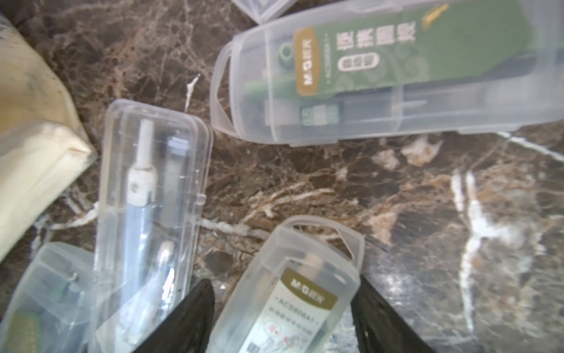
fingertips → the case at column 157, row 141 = 87mm
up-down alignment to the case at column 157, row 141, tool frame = 60mm up
